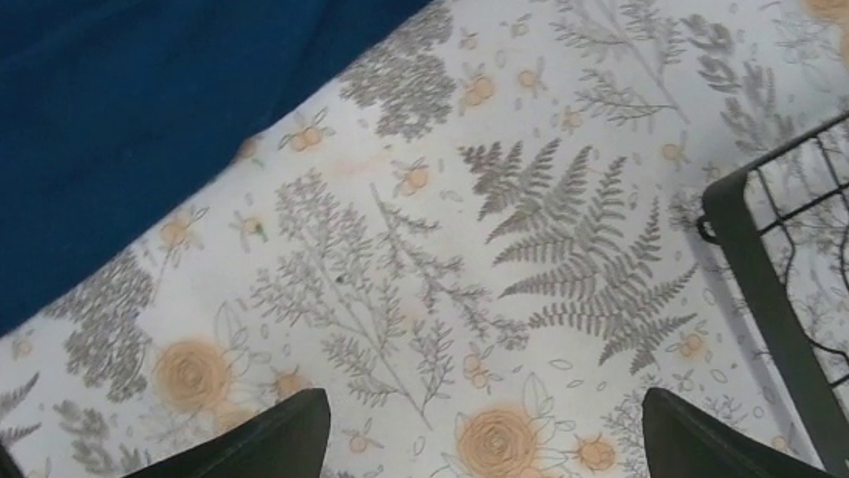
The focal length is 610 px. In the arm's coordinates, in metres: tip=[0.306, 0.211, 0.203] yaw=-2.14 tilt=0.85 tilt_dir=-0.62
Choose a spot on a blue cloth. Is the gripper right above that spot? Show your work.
Blue cloth: pixel (142, 58)
Where the gripper would land: (469, 351)
Error right in the image ≈ -0.170 m
Error up in the image ≈ 0.155 m
Image right, in the arm's axes = (cos(yaw), sin(yaw)) = (cos(-2.14), sin(-2.14)) = (-0.539, -0.842)
Image up, in the arm's axes = (-sin(yaw), cos(yaw)) = (0.842, -0.539)
Move = error right * image right + error up * image up = -0.170 * (-0.539, -0.842) + 0.155 * (0.842, -0.539) = (0.222, 0.060) m
Target = tip + move = (0.306, 0.211) + (0.222, 0.060) = (0.528, 0.271) m
Length of the move = sqrt(0.222^2 + 0.060^2) = 0.230 m
Lined up (within 0.02 m)? 0.230 >= 0.02, so no
